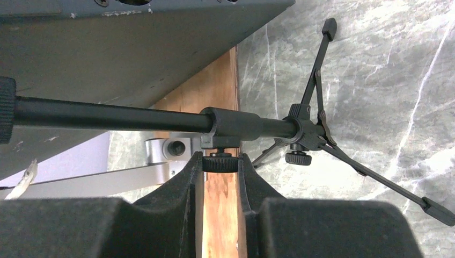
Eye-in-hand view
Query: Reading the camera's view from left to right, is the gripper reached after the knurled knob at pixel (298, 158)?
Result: No.
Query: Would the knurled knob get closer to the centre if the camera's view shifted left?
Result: No.
